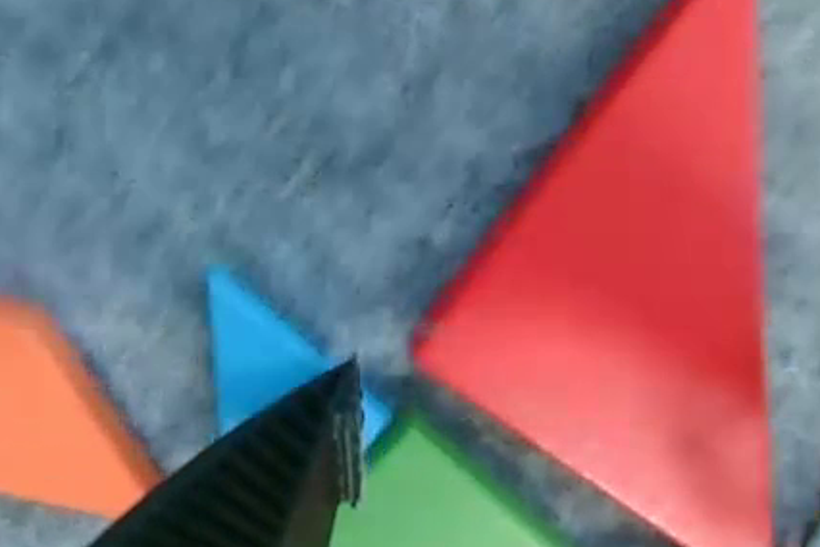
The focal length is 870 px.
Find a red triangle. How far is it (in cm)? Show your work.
Pixel: (599, 326)
Opposite edges: (462, 272), (758, 263)
Size in the image = √((758 - 462)² + (272 - 263)²) = 296 px
True size ≈ 3.8 cm
Distance from the camera = focal length · true size / size in the image = 870 · 3.8 / 296 = 11.2 cm
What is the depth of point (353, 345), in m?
0.123
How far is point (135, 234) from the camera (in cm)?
11.9
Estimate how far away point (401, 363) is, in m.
0.124
